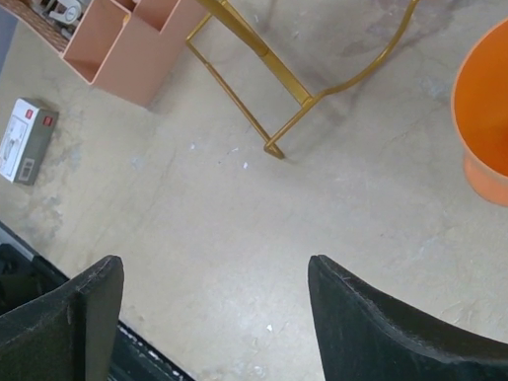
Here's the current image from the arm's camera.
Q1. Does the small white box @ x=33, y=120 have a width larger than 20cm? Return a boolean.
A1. false

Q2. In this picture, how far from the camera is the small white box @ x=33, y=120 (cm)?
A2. 57.6cm

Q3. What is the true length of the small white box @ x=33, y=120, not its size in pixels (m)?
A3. 0.115m

